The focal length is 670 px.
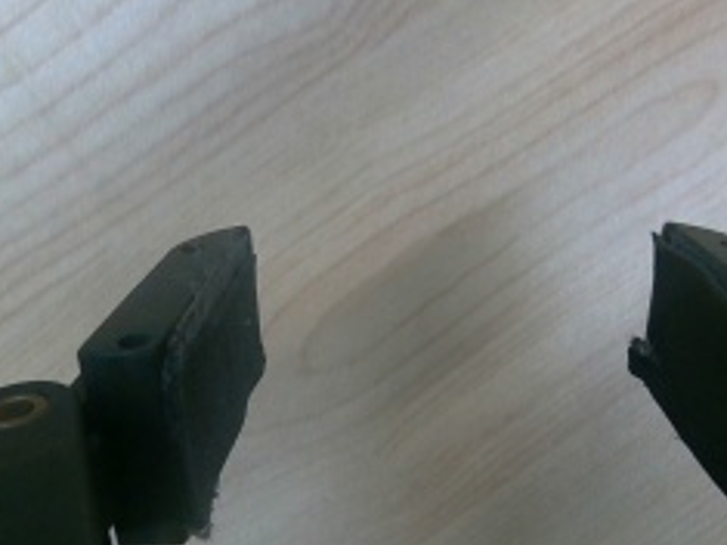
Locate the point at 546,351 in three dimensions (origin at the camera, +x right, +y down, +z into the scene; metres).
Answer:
(0.040, 0.017, 0.143)

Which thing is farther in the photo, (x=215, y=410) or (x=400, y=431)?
(x=400, y=431)

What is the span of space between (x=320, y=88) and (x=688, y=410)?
0.093 m

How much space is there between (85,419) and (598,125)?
112 millimetres

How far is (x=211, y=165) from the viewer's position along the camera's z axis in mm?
142

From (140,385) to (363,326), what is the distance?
0.074 m

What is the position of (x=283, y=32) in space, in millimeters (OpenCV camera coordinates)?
(-16, -49, 139)

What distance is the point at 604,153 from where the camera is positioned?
139mm

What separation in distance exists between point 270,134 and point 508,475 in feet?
0.293

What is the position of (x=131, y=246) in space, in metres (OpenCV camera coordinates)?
(-0.048, -0.005, 0.144)

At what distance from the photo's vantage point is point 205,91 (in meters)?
0.141

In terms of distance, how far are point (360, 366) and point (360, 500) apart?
3.0 cm

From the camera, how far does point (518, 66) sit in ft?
0.454

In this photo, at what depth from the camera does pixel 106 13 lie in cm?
14.0

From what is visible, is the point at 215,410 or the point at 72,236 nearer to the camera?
the point at 215,410

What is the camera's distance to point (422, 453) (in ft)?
0.478

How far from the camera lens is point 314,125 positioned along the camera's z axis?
0.141m

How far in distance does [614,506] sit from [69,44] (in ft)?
0.497

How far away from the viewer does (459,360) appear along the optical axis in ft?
0.472

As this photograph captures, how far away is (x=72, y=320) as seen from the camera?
146 mm

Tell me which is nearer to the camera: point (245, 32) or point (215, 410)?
point (215, 410)
